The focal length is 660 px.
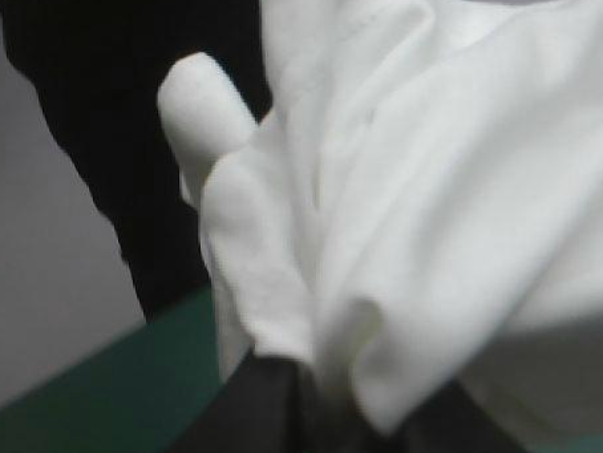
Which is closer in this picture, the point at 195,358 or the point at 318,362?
the point at 318,362

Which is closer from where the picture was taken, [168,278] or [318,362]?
[318,362]

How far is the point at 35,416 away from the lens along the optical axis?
2.325ft

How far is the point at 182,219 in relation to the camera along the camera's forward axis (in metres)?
1.123

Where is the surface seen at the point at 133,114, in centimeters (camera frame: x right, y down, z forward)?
(-23.5, -15.7, 93.1)

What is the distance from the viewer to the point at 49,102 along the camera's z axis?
938mm

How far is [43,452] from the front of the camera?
26.73 inches

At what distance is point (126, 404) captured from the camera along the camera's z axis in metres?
0.690

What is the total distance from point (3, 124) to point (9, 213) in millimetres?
501

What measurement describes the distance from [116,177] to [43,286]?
107.8 cm

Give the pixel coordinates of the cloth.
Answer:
[490,205]

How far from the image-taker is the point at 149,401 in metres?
0.686

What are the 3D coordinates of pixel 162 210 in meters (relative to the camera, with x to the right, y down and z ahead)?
(-0.226, -0.027, 1.089)

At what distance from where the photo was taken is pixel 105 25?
833 mm

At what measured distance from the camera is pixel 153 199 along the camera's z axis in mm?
1064

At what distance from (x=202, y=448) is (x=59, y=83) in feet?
2.962

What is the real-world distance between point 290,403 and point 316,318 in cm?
1.2
